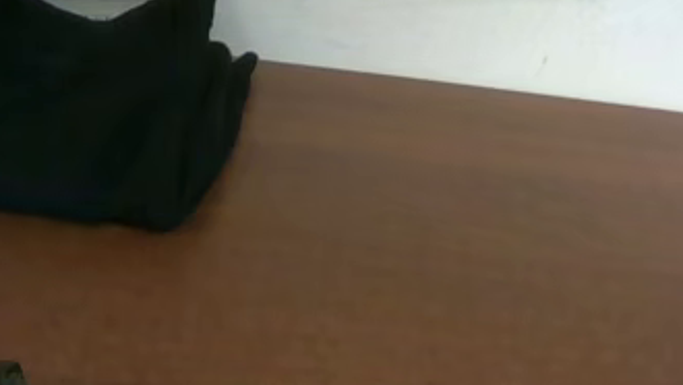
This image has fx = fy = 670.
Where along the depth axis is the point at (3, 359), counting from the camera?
0.311 metres
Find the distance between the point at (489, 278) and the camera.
0.391 metres
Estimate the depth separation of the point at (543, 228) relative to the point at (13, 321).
0.111 metres
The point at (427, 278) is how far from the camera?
0.386 metres
